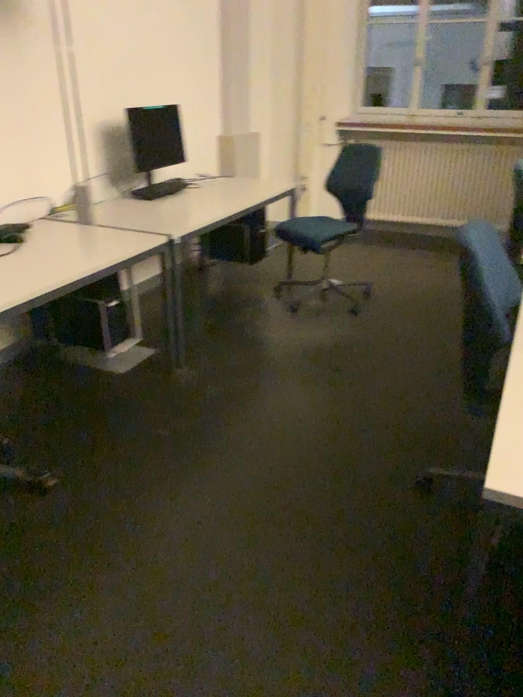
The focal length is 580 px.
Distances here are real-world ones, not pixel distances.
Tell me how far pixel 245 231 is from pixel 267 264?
2.10 ft

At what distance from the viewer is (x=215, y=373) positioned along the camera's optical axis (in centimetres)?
303

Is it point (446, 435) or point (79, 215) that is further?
point (79, 215)

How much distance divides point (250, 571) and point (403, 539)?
528mm

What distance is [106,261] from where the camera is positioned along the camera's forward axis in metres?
2.40

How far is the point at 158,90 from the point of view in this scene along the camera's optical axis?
12.9 ft

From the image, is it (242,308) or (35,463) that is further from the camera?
(242,308)

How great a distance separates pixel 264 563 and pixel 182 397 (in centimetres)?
111

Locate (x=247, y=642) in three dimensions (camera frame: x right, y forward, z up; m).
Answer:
(-0.03, 1.59, -0.83)

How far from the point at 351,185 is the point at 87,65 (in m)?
1.76

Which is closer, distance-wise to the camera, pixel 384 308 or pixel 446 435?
pixel 446 435

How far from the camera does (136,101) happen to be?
12.3 feet

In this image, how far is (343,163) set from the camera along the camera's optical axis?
3836mm

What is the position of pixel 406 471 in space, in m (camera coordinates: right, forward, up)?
(0.57, 2.28, -0.51)

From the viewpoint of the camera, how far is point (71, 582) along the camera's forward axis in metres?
1.78

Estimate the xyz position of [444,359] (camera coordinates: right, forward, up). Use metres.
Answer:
(1.01, 3.18, -0.10)

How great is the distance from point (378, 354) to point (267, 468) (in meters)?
1.22

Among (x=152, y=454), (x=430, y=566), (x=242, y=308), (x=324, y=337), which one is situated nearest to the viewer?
(x=430, y=566)

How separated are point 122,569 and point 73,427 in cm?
91

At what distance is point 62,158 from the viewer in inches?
126

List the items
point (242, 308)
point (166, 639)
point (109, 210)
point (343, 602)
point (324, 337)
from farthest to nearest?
point (242, 308) > point (324, 337) > point (109, 210) > point (343, 602) > point (166, 639)

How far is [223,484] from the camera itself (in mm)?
2213

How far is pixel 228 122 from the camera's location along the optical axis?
4.80 metres
